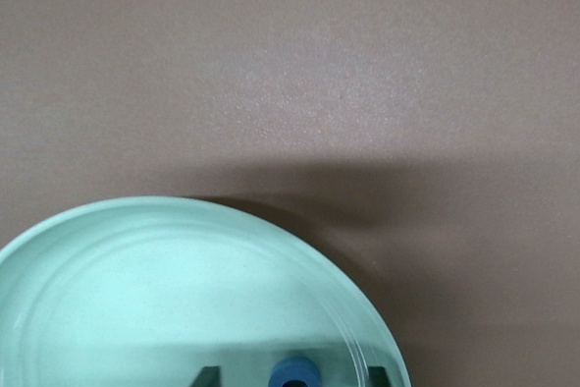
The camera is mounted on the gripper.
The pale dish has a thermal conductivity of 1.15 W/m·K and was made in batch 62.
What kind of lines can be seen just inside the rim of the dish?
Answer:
Curved concentric ridges
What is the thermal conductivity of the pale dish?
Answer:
The pale dish's thermal conductivity is 1.15 W/m·K.
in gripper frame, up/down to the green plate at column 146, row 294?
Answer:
In the tool frame, the up-or-down offset from the tool line to the green plate at column 146, row 294 is 0.038 m up.
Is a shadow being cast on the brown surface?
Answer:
Yes, there is a dark shadow on the brown surface.
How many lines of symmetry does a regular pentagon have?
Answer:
Five lines
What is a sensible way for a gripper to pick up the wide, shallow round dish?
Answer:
Grip it gently by the rim and keep it level while lifting.
